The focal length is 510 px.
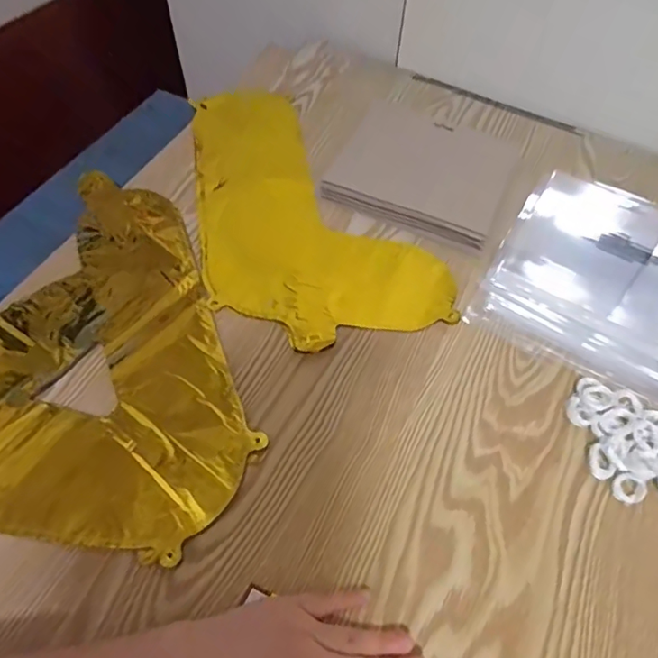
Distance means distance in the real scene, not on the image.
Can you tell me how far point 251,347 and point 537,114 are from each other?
55.0cm

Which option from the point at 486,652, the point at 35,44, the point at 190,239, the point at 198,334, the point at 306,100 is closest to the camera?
the point at 486,652

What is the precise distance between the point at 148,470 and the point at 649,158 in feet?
2.370

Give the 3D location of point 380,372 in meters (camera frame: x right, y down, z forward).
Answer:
(0.048, 0.041, 0.477)

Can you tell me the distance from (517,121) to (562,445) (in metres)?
0.475

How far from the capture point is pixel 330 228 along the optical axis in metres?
0.578

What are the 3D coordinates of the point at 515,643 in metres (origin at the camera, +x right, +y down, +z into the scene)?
(0.132, 0.223, 0.364)

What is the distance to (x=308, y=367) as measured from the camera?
47.6cm

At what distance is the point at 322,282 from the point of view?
0.529 m

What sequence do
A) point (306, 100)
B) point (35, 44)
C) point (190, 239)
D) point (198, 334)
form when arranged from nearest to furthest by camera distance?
point (198, 334), point (190, 239), point (306, 100), point (35, 44)

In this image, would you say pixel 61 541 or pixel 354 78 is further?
pixel 354 78

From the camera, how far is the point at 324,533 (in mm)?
396

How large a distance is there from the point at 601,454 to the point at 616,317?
0.160 meters

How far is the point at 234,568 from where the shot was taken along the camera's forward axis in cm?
38.0

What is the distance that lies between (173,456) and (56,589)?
0.119m

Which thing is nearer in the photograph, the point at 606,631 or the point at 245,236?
the point at 606,631

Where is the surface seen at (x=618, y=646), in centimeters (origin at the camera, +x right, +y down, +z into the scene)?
(20.7, 22.6, 36.5)

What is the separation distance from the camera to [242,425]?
1.434 feet

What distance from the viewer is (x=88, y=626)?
1.159 feet

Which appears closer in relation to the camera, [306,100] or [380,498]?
[380,498]

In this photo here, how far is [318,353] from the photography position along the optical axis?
48.3cm

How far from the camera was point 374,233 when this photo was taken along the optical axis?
57.4 centimetres

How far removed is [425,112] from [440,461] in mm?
485
